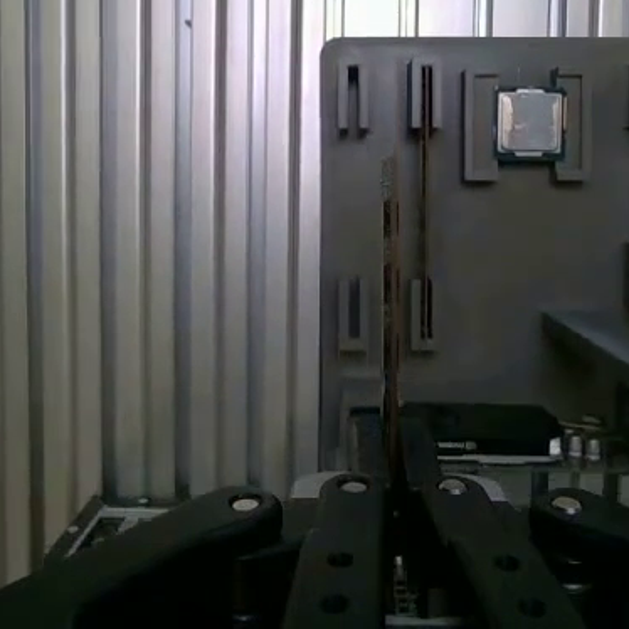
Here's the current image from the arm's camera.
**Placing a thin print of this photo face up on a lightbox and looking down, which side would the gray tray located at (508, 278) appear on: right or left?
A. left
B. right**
B.

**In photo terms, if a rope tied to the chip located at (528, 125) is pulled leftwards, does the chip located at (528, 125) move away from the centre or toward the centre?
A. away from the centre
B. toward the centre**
B.

